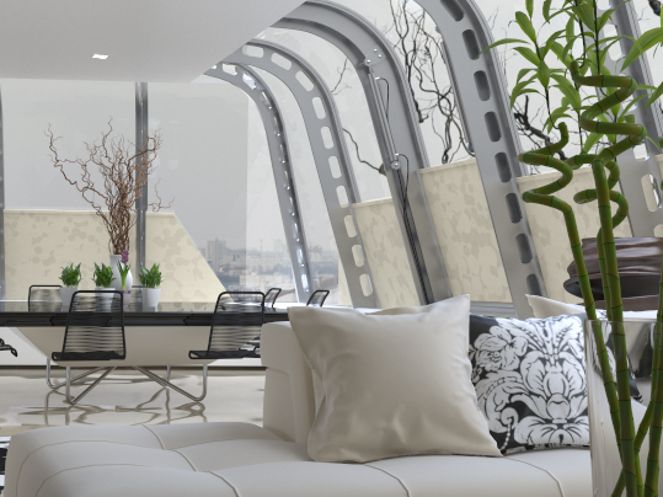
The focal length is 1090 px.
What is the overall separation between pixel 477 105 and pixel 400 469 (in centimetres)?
491

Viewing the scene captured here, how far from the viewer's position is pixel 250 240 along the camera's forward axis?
12.3 metres

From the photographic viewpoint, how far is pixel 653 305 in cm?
519

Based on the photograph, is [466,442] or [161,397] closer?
[466,442]

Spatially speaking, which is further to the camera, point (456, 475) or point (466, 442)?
point (466, 442)

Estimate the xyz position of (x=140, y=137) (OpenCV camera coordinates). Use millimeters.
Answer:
(-2035, -1188, 11559)

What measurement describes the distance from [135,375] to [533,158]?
947cm

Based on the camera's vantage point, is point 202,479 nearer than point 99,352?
Yes

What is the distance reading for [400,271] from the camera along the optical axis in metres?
9.96

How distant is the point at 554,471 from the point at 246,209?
30.5ft

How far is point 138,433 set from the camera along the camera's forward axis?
3.67 metres

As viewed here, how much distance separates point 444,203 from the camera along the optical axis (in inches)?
346

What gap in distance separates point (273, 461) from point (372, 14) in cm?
604

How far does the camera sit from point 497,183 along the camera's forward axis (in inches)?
302

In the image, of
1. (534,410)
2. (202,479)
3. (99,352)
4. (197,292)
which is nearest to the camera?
(202,479)

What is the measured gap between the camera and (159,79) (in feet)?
34.1

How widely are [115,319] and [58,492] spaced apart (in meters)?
5.05

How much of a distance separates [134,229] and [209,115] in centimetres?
152

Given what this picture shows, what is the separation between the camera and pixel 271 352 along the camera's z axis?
397 centimetres

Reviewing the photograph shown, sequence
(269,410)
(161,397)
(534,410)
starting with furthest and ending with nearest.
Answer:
(161,397) > (269,410) > (534,410)

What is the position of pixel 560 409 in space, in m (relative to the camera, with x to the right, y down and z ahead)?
(0.71, 0.50, 3.41)

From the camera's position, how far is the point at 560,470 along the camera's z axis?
10.3 ft

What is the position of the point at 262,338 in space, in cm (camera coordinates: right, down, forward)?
(-26, 34, 409)
